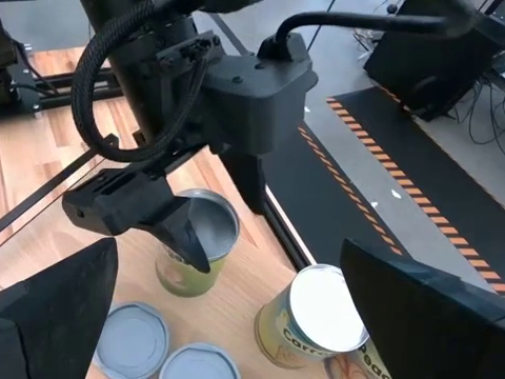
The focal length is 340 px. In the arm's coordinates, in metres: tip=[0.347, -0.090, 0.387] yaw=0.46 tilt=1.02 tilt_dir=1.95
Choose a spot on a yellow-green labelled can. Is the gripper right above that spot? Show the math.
Yellow-green labelled can: pixel (308, 325)
Going straight down, the gripper lands at: (181, 368)
Error right in the image ≈ 0.091 m
Error up in the image ≈ 0.023 m
Image right, in the arm's axes = (cos(yaw), sin(yaw)) = (cos(0.46), sin(0.46)) = (0.896, 0.444)
Image up, in the arm's axes = (-sin(yaw), cos(yaw)) = (-0.444, 0.896)
Move = error right · image right + error up · image up = 0.091 · (0.896, 0.444) + 0.023 · (-0.444, 0.896) = (0.071, 0.061) m
New position = tip + move = (0.347, -0.090) + (0.071, 0.061) = (0.418, -0.029) m
Distance to move = √(0.071² + 0.061²) = 0.094 m
Lined up (within 0.02 m)? 0.094 ≥ 0.02, so no
